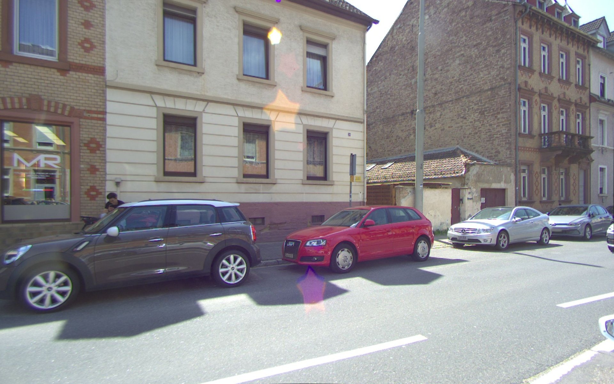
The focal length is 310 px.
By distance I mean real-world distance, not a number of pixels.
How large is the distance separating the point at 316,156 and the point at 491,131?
11986 millimetres

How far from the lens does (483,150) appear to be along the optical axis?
736 inches

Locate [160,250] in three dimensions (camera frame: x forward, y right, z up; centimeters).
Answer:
(504, -238, -86)

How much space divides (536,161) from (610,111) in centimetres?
1140

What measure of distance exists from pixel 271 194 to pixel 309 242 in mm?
4441

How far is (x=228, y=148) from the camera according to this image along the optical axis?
398 inches

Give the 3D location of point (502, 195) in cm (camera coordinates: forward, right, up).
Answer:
(1741, 1068, -3)

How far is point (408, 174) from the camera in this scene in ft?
64.5

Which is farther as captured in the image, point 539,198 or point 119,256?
point 539,198

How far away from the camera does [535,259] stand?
8.37 metres

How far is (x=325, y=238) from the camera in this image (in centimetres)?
669

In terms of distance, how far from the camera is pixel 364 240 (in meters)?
7.10

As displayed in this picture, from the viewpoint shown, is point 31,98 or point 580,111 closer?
point 31,98

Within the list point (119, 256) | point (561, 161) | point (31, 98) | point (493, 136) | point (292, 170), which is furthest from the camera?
point (561, 161)

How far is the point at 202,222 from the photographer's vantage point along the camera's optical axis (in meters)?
6.85

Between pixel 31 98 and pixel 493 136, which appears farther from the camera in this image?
pixel 493 136

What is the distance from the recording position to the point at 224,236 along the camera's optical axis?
18.5ft

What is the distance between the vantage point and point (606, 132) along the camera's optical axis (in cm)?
2342

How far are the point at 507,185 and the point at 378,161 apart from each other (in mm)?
10246

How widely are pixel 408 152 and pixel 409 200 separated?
10810 millimetres

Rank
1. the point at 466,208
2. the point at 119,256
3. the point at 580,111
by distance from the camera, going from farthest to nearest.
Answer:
the point at 580,111, the point at 466,208, the point at 119,256

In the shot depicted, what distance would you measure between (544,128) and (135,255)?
22871 millimetres

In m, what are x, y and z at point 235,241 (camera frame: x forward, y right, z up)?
(5.80, -1.36, -0.84)
